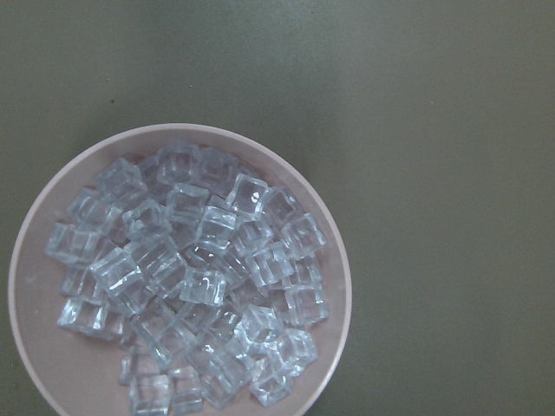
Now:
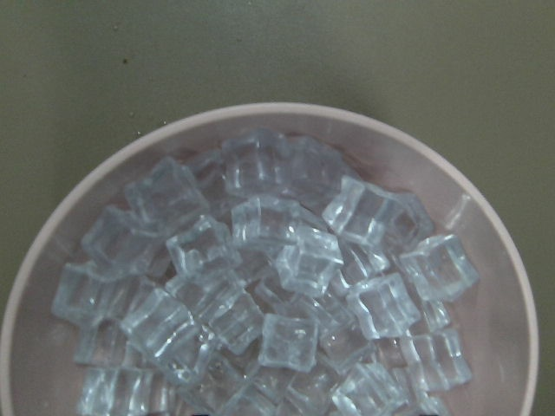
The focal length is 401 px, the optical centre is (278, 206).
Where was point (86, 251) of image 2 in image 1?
[69, 216]
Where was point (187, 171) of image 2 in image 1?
[137, 168]
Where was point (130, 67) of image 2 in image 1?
[115, 104]
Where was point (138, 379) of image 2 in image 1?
[100, 306]
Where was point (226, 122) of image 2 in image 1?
[153, 136]
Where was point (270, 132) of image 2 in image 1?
[185, 144]
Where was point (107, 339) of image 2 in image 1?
[81, 276]
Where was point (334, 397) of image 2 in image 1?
[235, 330]
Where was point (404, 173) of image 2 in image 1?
[276, 173]
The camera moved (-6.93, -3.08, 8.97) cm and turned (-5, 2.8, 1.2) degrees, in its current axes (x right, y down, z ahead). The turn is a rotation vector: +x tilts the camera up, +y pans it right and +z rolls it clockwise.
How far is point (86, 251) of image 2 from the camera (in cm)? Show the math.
In image 1: (69, 216)
Lens distortion: small
Without the rotation = (69, 216) rotated by (5, -2.8, -1.2) degrees = (43, 185)
Parallax in y = 185 - 251 = -66 px
Pixels from centre = 185 - 206 = -21 px
Depth = (focal length * move down - pixels from centre * move ahead) / parallax = (401 * (-3.08) - (-21) * 8.97) / (-66) = (-1235.08 - (-188.37)) / (-66) = -1046.71 / (-66) = 15.9 cm
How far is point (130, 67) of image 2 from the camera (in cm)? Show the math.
In image 1: (115, 104)
Lens distortion: small
Without the rotation = (115, 104) rotated by (5, -2.8, -1.2) degrees = (84, 67)
Parallax in x = 84 - 130 = -46 px
Pixels from centre = 84 - 278 = -194 px
Depth = (focal length * move right - pixels from centre * move ahead) / parallax = (401 * (-6.93) - (-194) * 8.97) / (-46) = (-2778.93 - (-1740.18)) / (-46) = -1038.75 / (-46) = 22.6 cm
